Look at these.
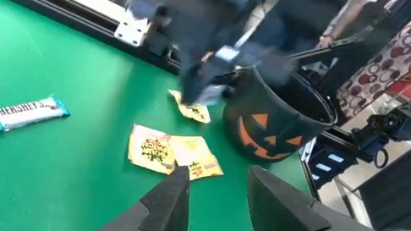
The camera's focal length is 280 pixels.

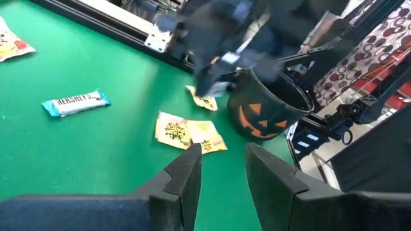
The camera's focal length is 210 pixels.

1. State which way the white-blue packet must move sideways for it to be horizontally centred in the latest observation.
right
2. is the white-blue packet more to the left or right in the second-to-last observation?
left
